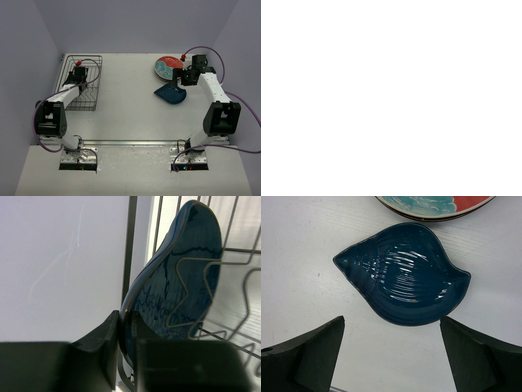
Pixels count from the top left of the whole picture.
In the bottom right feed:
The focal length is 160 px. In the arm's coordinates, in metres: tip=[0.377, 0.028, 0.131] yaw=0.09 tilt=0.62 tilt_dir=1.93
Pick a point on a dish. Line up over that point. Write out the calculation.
Dish: at (403, 273)
Spot straight below the gripper: (405, 292)
Offset right in the image ~ -0.002 m
Offset up in the image ~ 0.030 m
Image right, in the arm's axes = (cos(yaw), sin(yaw)) = (cos(0.09), sin(0.09)) = (0.996, 0.090)
Image up, in the arm's axes = (-sin(yaw), cos(yaw)) = (-0.090, 0.996)
Move = offset right * image right + offset up * image up = -0.002 * (0.996, 0.090) + 0.030 * (-0.090, 0.996) = (-0.005, 0.030) m
Target = tip + move = (0.377, 0.028) + (-0.005, 0.030) = (0.372, 0.058) m
Distance to move = sqrt((-0.005)**2 + 0.030**2) = 0.030 m
Lined up already (within 0.02 m)? 0.030 >= 0.02, so no
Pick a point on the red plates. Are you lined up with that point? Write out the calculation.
Red plates: at (436, 206)
Spot straight below the gripper: (405, 292)
Offset right in the image ~ 0.042 m
Offset up in the image ~ 0.117 m
Image right, in the arm's axes = (cos(yaw), sin(yaw)) = (cos(0.09), sin(0.09)) = (0.996, 0.090)
Image up, in the arm's axes = (-sin(yaw), cos(yaw)) = (-0.090, 0.996)
Move = offset right * image right + offset up * image up = 0.042 * (0.996, 0.090) + 0.117 * (-0.090, 0.996) = (0.031, 0.120) m
Target = tip + move = (0.377, 0.028) + (0.031, 0.120) = (0.408, 0.148) m
Distance to move = sqrt(0.031**2 + 0.120**2) = 0.124 m
Lined up (within 0.02 m)? 0.124 >= 0.02, so no
